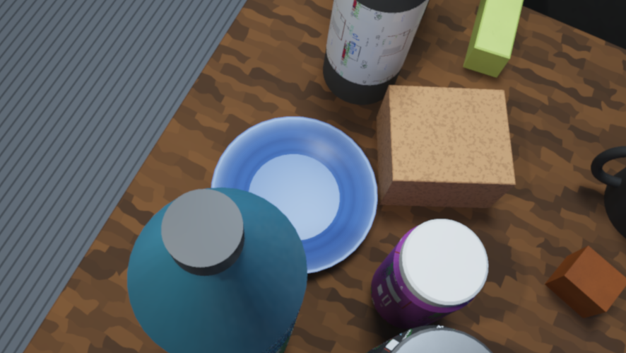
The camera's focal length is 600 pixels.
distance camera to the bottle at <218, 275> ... 233 mm
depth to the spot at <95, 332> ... 501 mm
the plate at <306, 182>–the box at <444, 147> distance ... 131 mm
